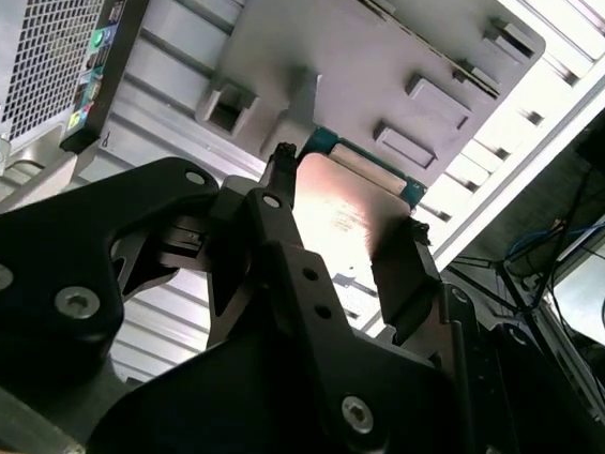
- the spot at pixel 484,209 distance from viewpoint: 417 millimetres.
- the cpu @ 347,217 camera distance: 147 millimetres.
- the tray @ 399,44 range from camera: 335 millimetres.
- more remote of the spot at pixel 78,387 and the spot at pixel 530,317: The spot at pixel 530,317.
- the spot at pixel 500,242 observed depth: 1448 millimetres.
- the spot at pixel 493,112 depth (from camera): 360 millimetres.
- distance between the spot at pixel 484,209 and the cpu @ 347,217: 317 millimetres.
